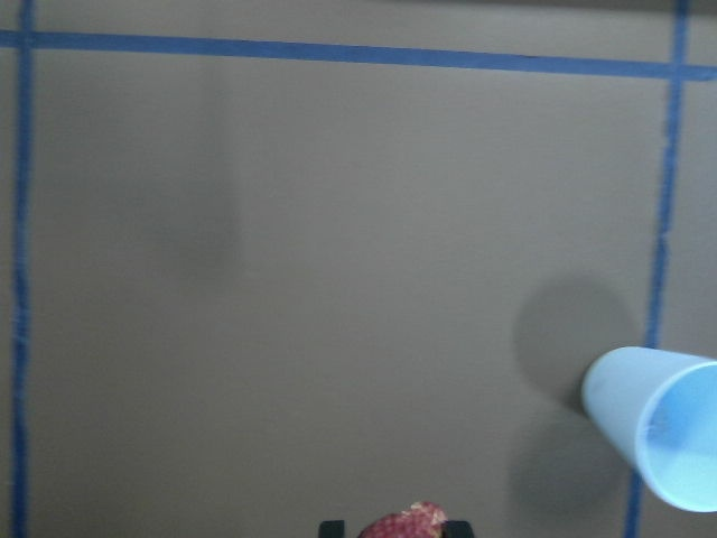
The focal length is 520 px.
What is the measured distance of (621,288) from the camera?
0.330 meters

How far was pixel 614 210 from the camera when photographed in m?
0.327

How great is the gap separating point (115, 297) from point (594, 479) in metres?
0.322

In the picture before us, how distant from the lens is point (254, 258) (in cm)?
31.7

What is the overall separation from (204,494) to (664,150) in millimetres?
359

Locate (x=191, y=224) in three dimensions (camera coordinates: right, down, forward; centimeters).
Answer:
(-10.1, -2.8, 31.4)

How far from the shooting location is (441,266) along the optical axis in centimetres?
32.4

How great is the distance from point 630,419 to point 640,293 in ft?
0.305

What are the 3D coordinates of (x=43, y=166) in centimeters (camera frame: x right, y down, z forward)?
(-18.7, -6.2, 30.7)

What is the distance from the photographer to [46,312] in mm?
313

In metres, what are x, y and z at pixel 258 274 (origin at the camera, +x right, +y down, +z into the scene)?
(-0.062, 0.001, 0.318)

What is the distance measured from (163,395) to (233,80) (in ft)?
0.640

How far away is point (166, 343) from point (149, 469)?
0.260 ft

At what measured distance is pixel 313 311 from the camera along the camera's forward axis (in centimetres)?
32.1

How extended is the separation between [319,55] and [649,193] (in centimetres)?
22.1

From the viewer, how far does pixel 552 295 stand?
32.8 cm

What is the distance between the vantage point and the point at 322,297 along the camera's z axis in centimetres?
32.1

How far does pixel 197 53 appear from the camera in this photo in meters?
0.307
